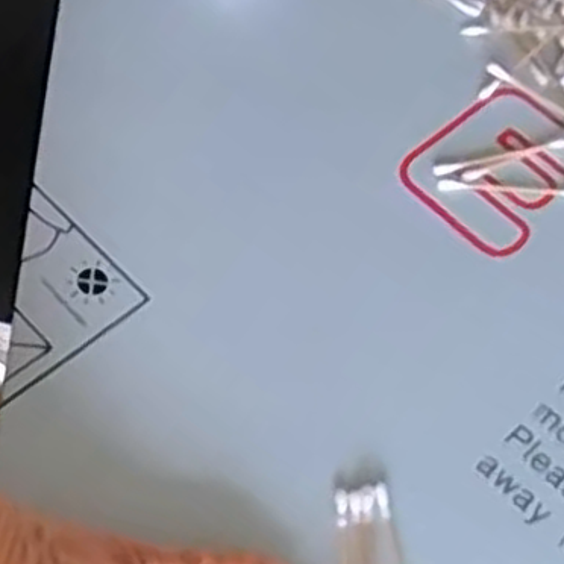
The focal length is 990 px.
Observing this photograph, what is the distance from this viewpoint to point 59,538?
34.4cm

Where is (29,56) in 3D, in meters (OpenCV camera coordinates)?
(-0.142, -0.126, 0.554)

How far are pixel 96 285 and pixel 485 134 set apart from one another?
0.215 meters

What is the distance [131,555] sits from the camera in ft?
1.162

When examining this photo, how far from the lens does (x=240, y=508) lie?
396mm

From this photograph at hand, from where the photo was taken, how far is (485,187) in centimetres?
50.5

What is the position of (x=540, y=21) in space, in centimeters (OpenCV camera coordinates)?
(13.0, -13.3, 55.4)

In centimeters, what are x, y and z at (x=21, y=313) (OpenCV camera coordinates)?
(-11.6, 1.4, 42.9)

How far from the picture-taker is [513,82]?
0.538 metres

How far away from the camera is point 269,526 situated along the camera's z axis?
395 millimetres

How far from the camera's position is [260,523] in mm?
394

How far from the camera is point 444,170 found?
19.97 inches

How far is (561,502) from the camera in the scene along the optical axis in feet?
1.391

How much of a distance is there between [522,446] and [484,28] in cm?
23.8

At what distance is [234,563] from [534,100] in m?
0.295
